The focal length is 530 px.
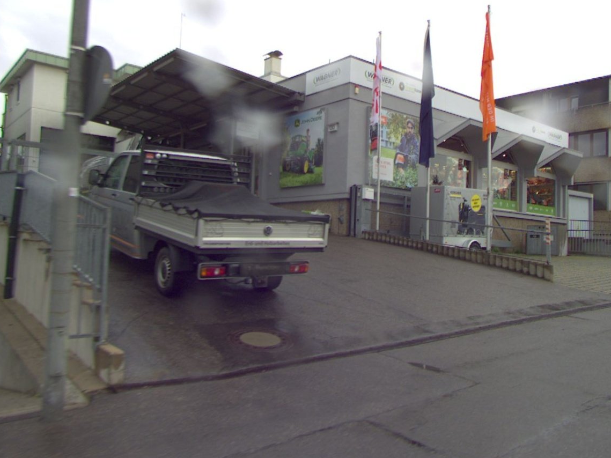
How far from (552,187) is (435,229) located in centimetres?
1272

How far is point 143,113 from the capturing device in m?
24.3

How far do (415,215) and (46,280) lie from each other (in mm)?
12970

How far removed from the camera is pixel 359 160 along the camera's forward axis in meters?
17.3

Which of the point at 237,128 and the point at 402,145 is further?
the point at 237,128

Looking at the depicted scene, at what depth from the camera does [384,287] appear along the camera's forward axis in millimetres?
9104

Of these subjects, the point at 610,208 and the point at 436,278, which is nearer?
the point at 436,278

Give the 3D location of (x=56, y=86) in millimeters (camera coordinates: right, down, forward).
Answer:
(-15195, -8377, 32663)

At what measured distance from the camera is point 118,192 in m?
8.88

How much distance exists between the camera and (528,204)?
23878 mm

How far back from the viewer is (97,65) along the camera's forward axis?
401 cm

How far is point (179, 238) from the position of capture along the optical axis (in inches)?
268

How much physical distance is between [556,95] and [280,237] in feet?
115

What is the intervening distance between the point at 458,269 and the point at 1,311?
8.63 metres

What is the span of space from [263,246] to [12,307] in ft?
11.5

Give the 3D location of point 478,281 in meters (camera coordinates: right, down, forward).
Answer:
(3.41, 1.00, 10.40)

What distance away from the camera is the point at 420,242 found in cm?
1467

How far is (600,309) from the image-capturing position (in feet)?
27.8

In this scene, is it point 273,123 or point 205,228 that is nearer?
point 205,228

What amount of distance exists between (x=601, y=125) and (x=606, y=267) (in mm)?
20934

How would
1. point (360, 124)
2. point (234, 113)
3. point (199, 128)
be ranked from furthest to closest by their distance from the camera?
point (199, 128)
point (234, 113)
point (360, 124)

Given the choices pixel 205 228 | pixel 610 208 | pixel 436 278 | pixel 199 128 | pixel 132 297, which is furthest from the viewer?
pixel 610 208

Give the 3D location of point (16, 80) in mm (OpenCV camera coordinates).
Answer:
(-19000, -9402, 35301)
